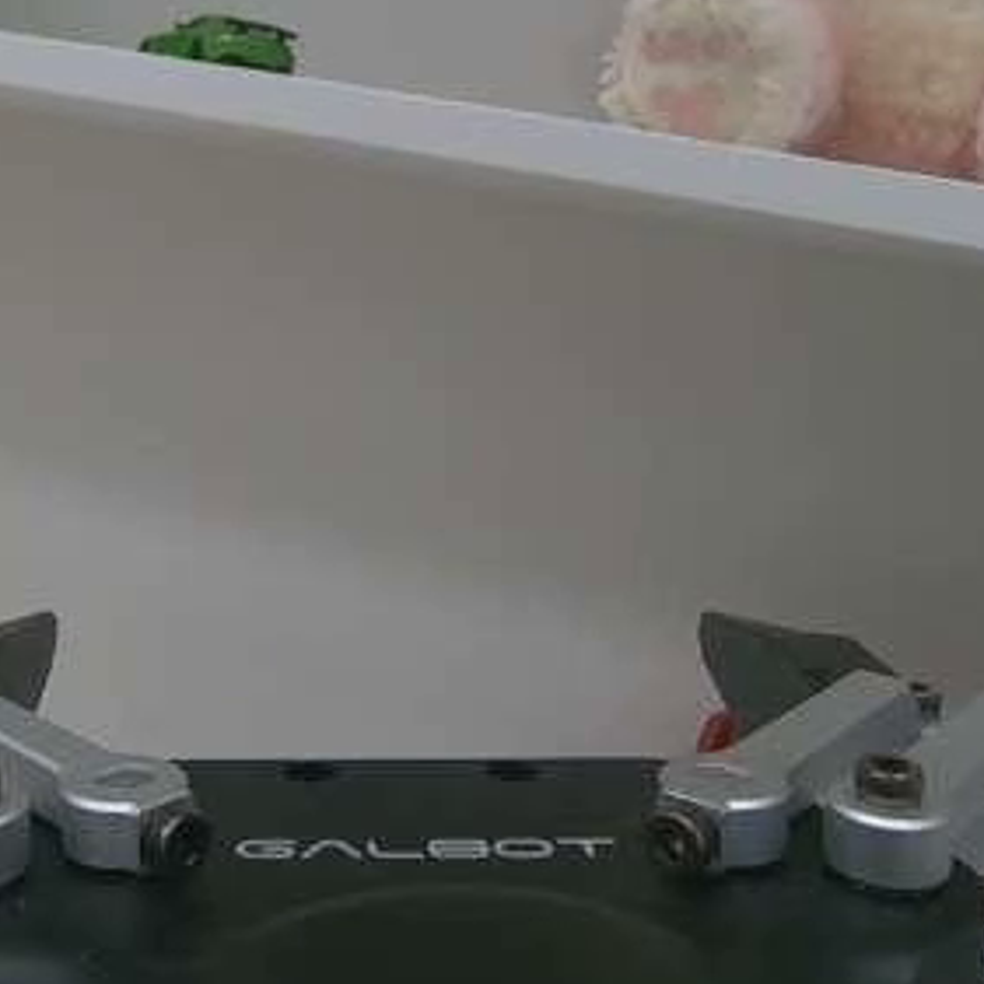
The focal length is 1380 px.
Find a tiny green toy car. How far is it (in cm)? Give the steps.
Location: (253, 40)
Edge pixels: (168, 31), (293, 50)
Apparent span = √((293 - 168)² + (50 - 31)²) = 126 px
Physical span ≈ 4.8 cm
Depth = focal length · physical span / apparent span = 1380 · 4.8 / 126 = 52.6 cm
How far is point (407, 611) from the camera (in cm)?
67.7
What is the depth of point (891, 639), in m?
0.620
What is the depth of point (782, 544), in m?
0.630
